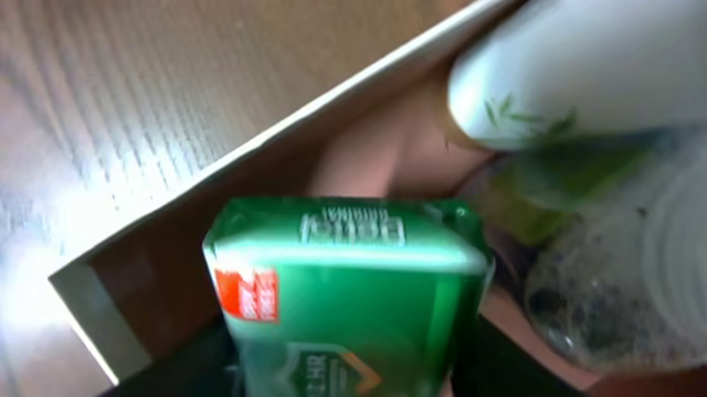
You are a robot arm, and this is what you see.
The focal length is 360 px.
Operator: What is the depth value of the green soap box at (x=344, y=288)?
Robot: Approximately 62 millimetres.
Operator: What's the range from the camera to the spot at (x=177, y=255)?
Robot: About 167 millimetres.
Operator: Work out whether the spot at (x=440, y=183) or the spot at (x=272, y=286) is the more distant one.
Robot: Looks like the spot at (x=440, y=183).
